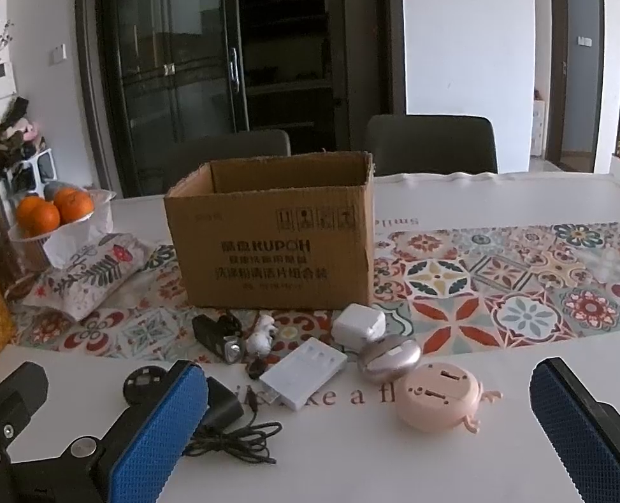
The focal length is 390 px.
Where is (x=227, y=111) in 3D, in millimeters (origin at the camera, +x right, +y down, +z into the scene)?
(-401, -653, 1743)

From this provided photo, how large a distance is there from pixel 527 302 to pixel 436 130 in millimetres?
710

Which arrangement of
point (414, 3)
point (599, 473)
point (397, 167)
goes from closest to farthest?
1. point (599, 473)
2. point (397, 167)
3. point (414, 3)

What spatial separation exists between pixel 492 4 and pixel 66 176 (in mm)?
2256

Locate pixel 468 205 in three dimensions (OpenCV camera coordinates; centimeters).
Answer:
(29.5, -8.6, 69.0)

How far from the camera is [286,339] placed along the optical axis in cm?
41.9

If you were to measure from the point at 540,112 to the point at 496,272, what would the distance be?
3.577m

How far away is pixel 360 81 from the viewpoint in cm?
172.5

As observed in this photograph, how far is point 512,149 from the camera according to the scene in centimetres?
158.8

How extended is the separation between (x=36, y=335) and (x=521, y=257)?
0.721 m

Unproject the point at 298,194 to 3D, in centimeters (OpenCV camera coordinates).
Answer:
(-1.2, -5.6, 38.5)

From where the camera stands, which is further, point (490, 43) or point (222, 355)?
point (490, 43)

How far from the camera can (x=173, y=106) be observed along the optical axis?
5.774 feet

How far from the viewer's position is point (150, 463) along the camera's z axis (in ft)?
0.252

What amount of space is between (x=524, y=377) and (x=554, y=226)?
1.232ft

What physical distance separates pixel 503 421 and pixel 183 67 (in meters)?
1.883

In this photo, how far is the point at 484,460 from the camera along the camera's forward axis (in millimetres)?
252

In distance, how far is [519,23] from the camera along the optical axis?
1.309 meters

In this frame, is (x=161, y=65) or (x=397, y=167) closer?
(x=397, y=167)

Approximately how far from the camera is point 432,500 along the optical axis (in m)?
0.232

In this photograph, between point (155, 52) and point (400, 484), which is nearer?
point (400, 484)

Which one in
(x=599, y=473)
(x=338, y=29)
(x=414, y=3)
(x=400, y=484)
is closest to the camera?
(x=599, y=473)

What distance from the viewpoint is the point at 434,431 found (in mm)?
288
